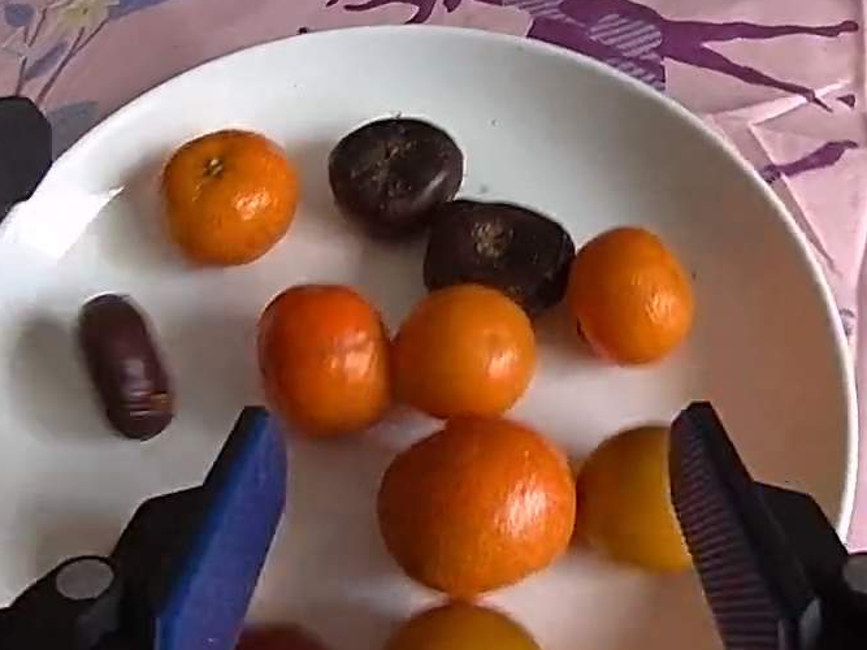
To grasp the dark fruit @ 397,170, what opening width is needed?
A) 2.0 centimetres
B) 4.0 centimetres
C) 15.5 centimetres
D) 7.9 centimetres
B
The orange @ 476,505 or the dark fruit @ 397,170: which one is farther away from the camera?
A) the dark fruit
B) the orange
A
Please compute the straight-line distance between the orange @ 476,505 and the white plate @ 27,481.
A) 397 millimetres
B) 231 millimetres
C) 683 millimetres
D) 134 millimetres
D
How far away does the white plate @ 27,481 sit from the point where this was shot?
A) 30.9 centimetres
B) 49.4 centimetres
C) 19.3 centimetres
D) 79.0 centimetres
C
